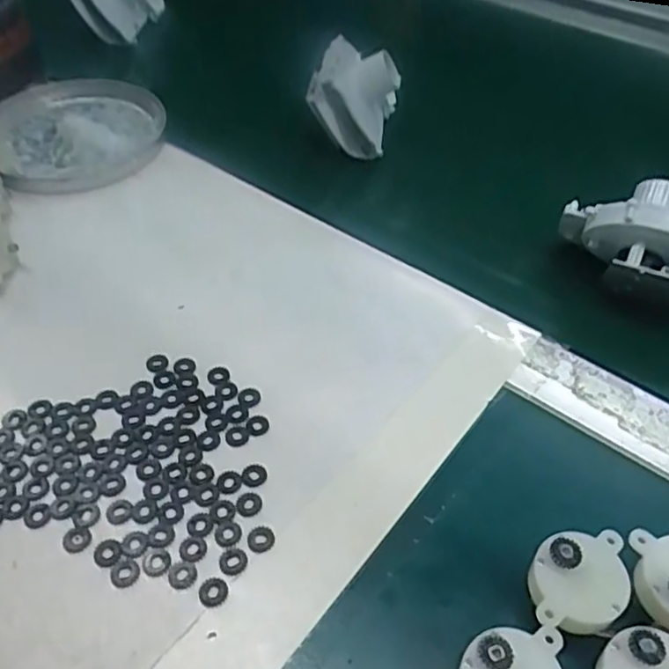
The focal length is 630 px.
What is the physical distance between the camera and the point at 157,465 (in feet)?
0.909

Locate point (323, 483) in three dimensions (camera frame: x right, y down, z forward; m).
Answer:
(-0.005, 0.065, 0.276)

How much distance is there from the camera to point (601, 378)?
316mm

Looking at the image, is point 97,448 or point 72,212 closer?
point 97,448

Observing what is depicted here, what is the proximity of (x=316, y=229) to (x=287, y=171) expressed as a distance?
0.341 meters

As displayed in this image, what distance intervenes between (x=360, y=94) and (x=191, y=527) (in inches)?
12.94

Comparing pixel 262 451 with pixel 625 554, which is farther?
pixel 262 451

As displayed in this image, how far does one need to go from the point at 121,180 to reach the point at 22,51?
0.125 m

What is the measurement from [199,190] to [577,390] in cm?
26.3

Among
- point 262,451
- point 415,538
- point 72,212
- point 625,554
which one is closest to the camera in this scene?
point 625,554

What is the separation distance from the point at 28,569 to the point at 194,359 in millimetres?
118

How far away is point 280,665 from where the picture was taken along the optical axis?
225mm

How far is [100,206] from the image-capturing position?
415mm

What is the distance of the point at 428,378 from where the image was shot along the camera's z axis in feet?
1.036

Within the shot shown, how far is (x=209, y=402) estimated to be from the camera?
0.990ft

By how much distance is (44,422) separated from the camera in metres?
0.291

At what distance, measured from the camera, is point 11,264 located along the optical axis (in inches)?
14.06

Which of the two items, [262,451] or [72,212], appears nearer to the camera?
[262,451]

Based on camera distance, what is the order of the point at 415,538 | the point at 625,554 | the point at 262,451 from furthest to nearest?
1. the point at 262,451
2. the point at 415,538
3. the point at 625,554

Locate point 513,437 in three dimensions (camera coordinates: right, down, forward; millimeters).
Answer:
(83, 47, 293)

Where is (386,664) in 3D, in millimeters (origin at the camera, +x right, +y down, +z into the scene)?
(19, 117, 226)

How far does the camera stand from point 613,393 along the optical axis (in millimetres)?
310

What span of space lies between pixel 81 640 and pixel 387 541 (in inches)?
4.70
